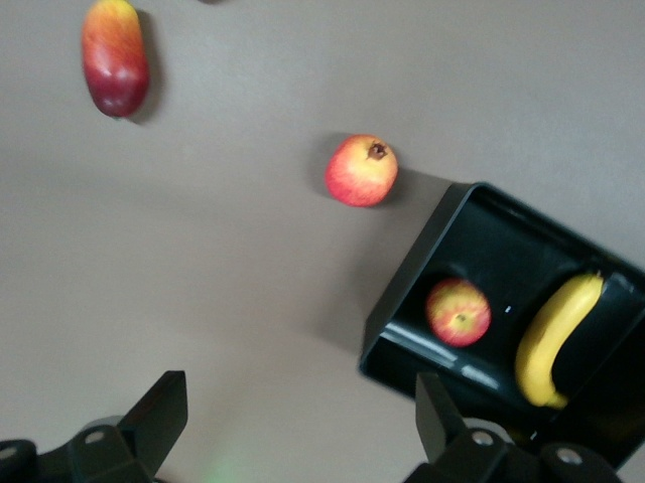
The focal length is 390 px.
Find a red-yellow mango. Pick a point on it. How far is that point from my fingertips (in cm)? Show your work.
Where the fingertips would meet: pixel (301, 393), depth ~ 16.4 cm
Red-yellow mango: pixel (114, 55), depth ~ 40.6 cm
Ahead = object depth - fingertip depth = 40.6 - 16.4 = 24.2 cm
Right of the fingertips ~ -21.1 cm
Down from the fingertips ~ -26.2 cm
Distance = sqrt(ahead**2 + right**2 + down**2) = sqrt(24.2**2 + (-21.1)**2 + (-26.2)**2) = 41.4 cm
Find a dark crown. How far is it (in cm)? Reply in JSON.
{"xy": [378, 151], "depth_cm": 39.4}
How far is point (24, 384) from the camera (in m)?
0.59
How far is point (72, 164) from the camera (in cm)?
49.6
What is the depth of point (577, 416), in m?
0.51
